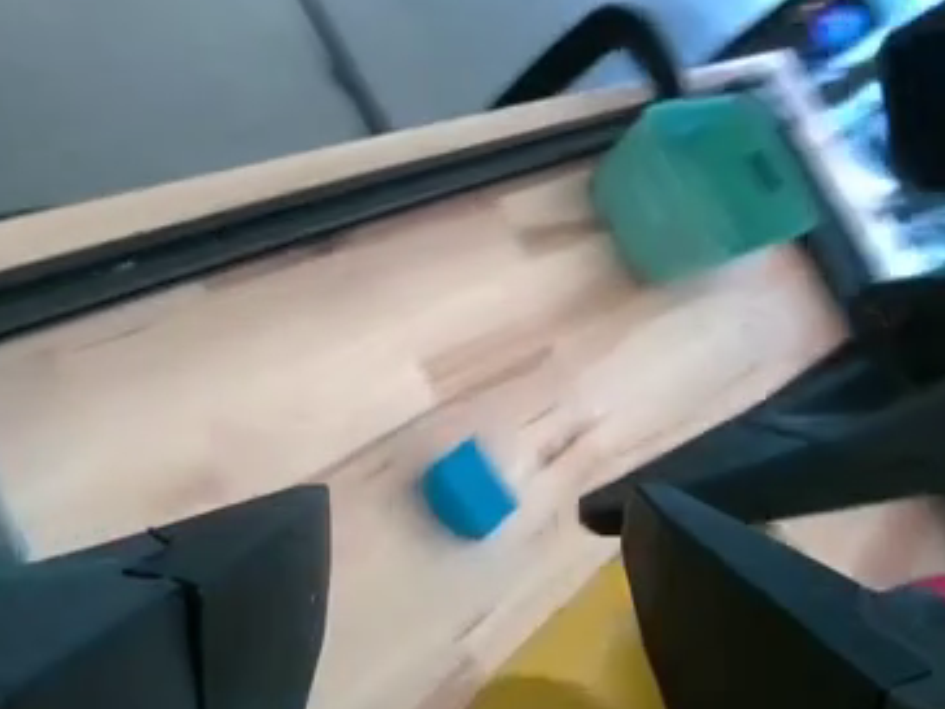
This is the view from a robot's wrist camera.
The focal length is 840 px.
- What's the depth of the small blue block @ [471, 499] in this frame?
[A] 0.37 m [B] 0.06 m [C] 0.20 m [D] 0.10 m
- [A]
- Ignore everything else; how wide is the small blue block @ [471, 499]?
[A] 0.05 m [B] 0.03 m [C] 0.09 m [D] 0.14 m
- [B]
